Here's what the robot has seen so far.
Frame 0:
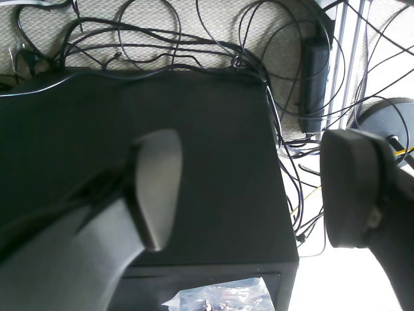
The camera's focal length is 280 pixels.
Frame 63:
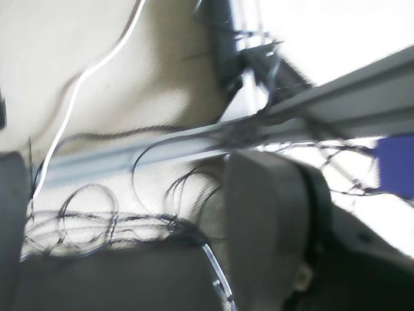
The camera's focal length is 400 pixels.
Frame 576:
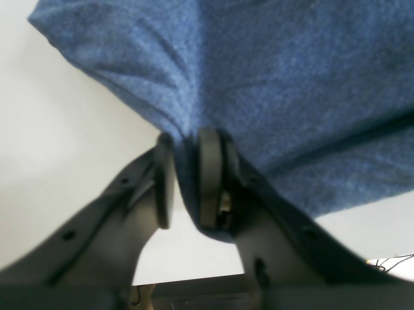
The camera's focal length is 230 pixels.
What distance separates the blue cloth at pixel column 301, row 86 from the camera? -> Around 0.141 metres.
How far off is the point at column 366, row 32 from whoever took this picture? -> Around 0.133 metres.
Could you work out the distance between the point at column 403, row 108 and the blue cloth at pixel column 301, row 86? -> Around 0.055 metres.
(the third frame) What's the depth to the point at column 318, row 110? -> Around 0.141 metres.
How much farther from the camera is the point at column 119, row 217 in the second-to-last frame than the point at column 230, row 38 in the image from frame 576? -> 0.401 metres.
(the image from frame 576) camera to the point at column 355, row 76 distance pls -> Around 0.137 metres.
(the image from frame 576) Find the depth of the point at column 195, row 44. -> Around 0.141 metres.
